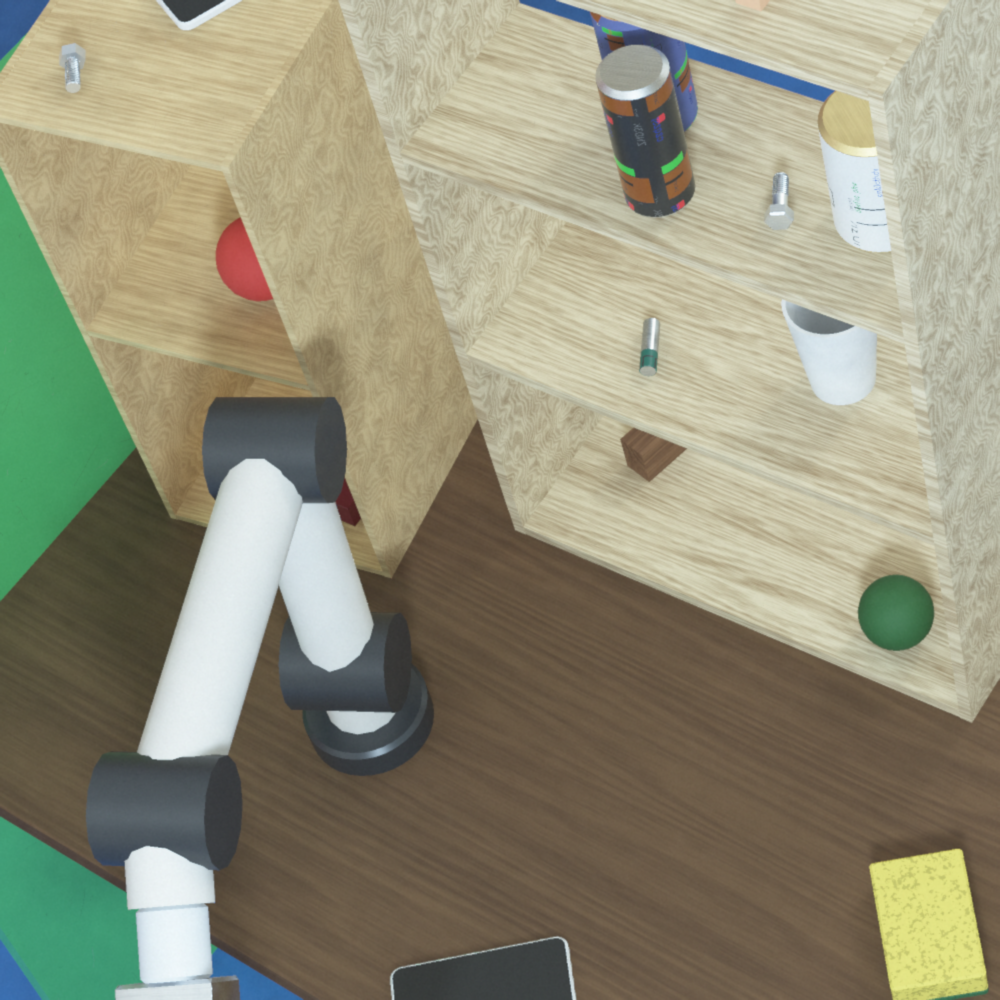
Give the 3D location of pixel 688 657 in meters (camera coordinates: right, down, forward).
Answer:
(0.162, 0.135, 2.627)

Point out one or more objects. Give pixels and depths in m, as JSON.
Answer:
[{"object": "battery", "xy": [649, 347], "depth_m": 2.482}, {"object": "bolt", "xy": [779, 205], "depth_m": 2.208}]

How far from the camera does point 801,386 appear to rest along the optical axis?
2446 millimetres

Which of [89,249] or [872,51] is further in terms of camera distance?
[89,249]

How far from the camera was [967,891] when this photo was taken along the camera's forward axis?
2406 millimetres

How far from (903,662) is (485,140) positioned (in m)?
0.589

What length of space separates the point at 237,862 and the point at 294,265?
52.2 cm

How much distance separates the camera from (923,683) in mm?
2552

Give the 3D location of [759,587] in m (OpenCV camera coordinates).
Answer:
(0.224, 0.076, 2.642)

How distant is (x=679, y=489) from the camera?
272.1 centimetres

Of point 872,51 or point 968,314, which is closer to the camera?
point 872,51

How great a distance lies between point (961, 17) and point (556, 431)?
0.803 meters

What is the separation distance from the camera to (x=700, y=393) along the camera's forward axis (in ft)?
8.079

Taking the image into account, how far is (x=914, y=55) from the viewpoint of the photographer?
195.9cm

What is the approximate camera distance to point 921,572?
8.589ft

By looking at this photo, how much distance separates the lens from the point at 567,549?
2.716 meters

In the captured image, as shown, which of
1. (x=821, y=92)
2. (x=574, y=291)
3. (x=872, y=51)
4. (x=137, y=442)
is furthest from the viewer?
(x=821, y=92)

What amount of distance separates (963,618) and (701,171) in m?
0.431
